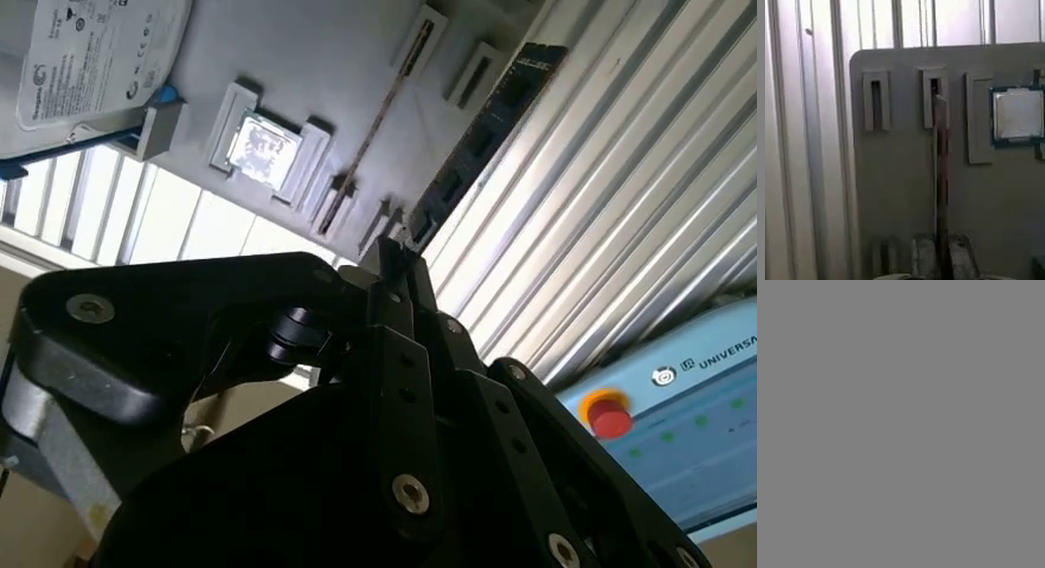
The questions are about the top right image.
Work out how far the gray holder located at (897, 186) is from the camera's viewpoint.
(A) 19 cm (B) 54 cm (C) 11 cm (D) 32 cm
D
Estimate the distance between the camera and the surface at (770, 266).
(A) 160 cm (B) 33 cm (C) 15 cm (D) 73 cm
B
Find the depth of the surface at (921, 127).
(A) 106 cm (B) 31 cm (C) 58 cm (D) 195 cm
B
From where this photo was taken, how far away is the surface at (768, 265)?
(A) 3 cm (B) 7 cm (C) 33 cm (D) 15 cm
C
